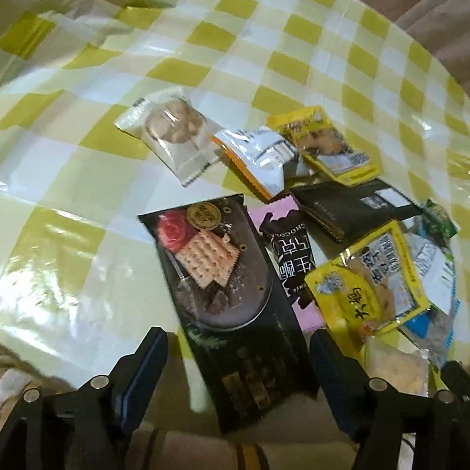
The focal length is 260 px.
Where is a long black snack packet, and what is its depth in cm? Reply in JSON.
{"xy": [243, 333], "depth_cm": 12.5}
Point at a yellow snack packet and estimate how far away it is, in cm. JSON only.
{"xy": [307, 129], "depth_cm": 17.5}
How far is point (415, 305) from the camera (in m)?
0.15
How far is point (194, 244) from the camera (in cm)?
13.2
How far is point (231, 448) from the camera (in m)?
0.09
